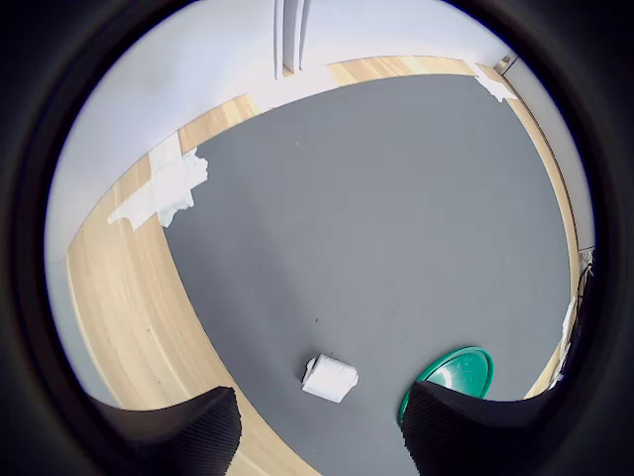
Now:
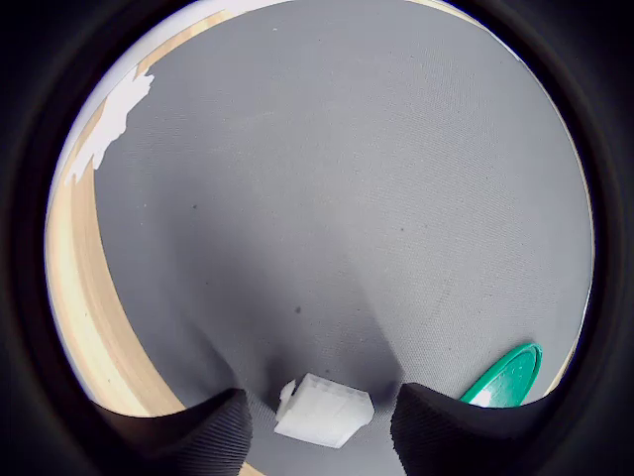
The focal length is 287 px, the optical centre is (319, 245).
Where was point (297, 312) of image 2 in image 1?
[316, 321]
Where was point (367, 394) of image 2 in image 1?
[353, 367]
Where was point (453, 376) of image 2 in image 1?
[410, 362]
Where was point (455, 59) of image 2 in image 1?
[419, 149]
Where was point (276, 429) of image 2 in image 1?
[303, 389]
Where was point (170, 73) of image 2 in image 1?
[221, 163]
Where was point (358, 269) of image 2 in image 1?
[346, 299]
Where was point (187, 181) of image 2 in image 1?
[253, 252]
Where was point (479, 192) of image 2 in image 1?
[419, 254]
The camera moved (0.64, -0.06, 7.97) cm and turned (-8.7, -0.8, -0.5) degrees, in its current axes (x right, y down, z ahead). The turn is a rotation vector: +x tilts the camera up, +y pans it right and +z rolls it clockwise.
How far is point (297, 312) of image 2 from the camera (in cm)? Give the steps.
Match in image 1: (316, 321)
Lens distortion: small
Corrected for the turn = (316, 321) rotated by (8.7, 0.8, 0.5) degrees = (320, 276)
Parallax in y = 276 - 312 = -36 px
Pixels from centre = 276 - 245 = 31 px
Depth = (focal length · move down - pixels from centre · move ahead) / parallax = (287 · (-0.06) - 31 · 7.97) / (-36) = (-17.22 - 247.07) / (-36) = -264.29 / (-36) = 7.3 cm
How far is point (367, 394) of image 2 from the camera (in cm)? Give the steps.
Match in image 1: (353, 367)
Lens distortion: too large to triangulate
Depth ≈ 8.1 cm
